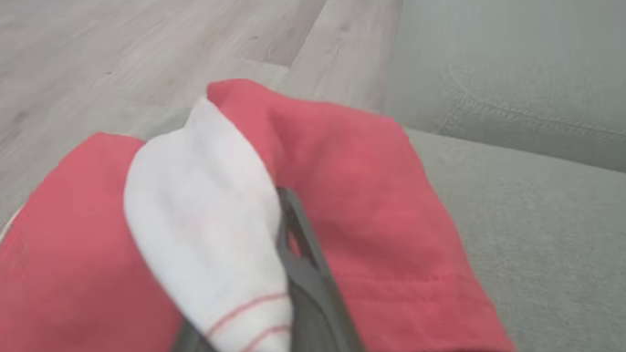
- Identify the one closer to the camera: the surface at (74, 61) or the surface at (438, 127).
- the surface at (438, 127)
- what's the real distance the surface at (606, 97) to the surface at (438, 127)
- approx. 17.2 cm
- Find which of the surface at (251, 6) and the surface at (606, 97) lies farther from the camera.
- the surface at (251, 6)
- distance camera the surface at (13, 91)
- approx. 97.7 cm
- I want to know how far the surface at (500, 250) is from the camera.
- approx. 26.7 cm
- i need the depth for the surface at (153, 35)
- approx. 127.4 cm
